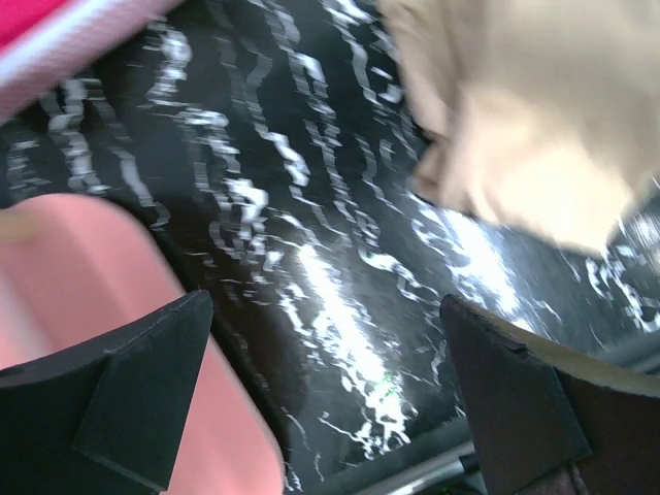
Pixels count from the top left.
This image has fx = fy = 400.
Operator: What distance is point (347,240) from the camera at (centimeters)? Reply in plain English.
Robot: 37.9 cm, roughly.
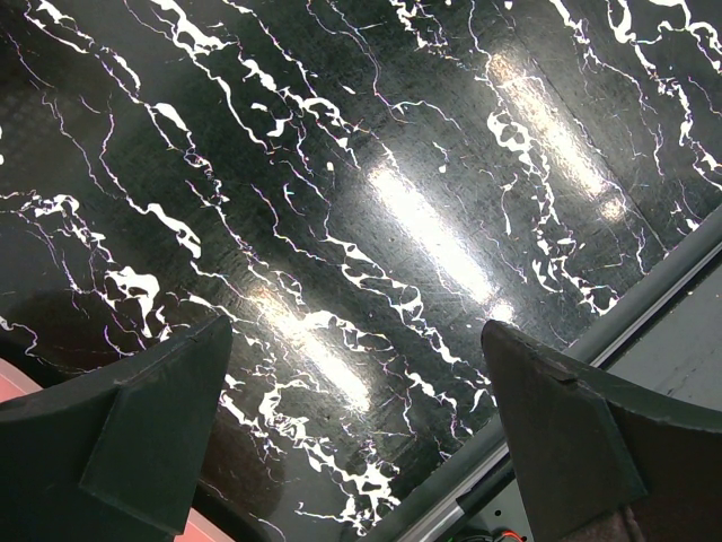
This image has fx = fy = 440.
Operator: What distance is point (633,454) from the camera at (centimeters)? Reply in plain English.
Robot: 7.0 cm, roughly.
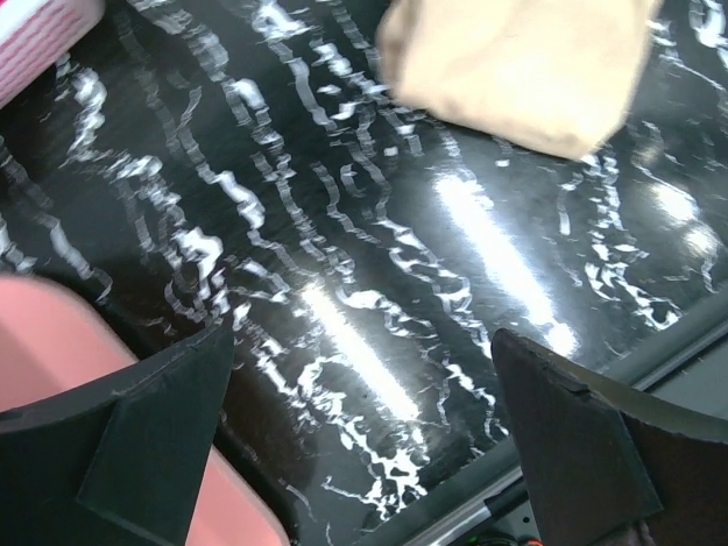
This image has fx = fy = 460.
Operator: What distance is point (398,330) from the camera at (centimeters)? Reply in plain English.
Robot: 38.2 cm, roughly.
